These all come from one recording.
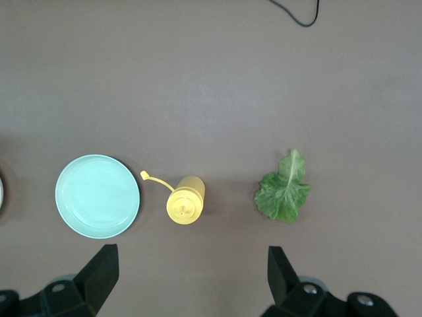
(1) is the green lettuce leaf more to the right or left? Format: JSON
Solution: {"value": "right"}
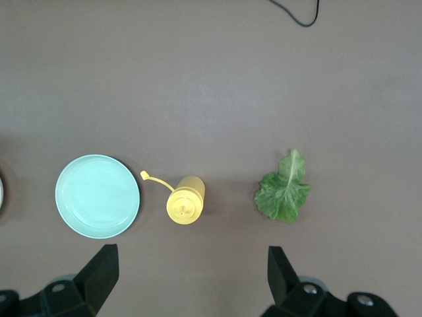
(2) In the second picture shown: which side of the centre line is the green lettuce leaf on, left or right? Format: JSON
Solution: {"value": "right"}
